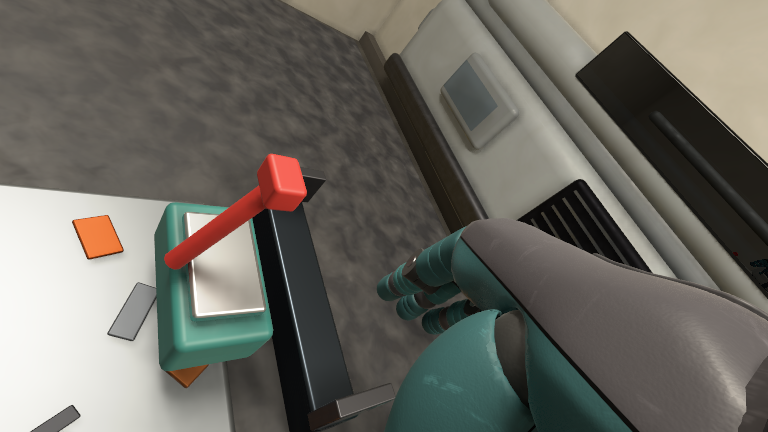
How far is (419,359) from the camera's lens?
0.290 ft

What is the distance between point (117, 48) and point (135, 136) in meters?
0.178

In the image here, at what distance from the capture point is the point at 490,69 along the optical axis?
2.368 meters

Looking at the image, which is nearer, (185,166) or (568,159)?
(185,166)

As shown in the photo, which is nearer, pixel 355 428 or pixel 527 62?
pixel 355 428

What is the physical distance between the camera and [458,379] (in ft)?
0.250

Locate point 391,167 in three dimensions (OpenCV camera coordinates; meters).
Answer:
(0.018, -0.113, 0.846)

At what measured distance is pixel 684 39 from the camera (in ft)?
5.850

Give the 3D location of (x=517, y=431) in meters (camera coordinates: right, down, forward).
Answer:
(0.027, 0.043, 0.072)

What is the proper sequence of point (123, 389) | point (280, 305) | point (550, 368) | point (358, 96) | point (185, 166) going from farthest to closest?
point (358, 96), point (185, 166), point (280, 305), point (123, 389), point (550, 368)

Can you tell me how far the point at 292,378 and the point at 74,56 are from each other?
1.710 feet

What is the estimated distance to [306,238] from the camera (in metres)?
0.484

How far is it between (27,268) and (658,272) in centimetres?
207.2

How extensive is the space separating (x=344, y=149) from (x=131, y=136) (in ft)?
1.262

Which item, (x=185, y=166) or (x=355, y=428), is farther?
(x=185, y=166)

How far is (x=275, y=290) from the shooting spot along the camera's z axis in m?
0.441

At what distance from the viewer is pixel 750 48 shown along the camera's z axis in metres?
1.607

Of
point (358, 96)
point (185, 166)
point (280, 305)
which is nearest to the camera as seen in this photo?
point (280, 305)

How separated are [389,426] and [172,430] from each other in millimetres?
317

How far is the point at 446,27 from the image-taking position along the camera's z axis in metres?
2.667

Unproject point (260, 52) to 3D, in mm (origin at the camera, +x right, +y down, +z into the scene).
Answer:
(-267, -354, 784)

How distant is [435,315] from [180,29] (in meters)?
0.732

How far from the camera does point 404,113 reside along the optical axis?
3.036m
